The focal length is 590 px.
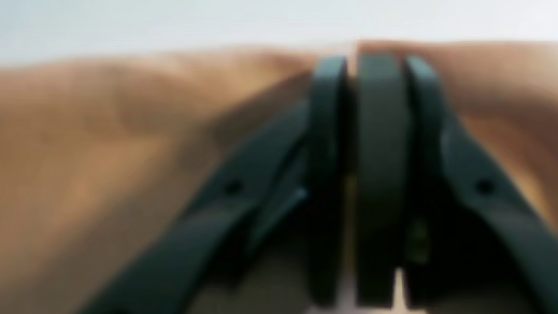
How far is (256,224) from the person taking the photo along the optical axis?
8.4 cm

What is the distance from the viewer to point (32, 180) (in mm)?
123

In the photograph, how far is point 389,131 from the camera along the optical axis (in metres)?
0.092

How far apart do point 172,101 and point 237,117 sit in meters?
0.013

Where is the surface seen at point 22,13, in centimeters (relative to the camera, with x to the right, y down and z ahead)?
(-5.2, -3.0, 13.0)

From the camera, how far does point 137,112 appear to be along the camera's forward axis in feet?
0.402

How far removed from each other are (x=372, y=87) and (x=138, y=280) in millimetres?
47

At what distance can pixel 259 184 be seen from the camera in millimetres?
89

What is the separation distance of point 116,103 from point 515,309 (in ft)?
0.284

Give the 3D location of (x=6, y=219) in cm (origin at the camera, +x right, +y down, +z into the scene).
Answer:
(-5.2, 1.2, 12.3)

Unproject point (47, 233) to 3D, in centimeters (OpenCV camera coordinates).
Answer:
(-4.4, 1.5, 12.3)

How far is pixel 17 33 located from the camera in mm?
130

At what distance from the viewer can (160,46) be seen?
0.425 ft

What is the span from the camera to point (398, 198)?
0.089m

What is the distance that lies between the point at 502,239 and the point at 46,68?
0.323 feet

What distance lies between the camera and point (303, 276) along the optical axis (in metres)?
0.099
